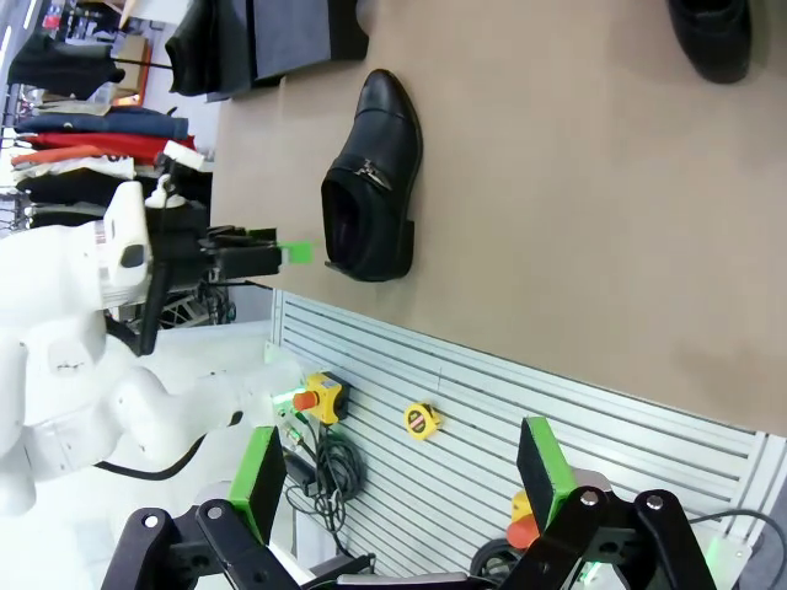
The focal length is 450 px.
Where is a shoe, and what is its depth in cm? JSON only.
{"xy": [367, 184], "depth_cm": 48.9}
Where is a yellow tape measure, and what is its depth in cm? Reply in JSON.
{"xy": [422, 420], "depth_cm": 71.6}
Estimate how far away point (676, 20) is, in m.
0.240
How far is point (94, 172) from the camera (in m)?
1.347
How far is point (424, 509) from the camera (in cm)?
75.5
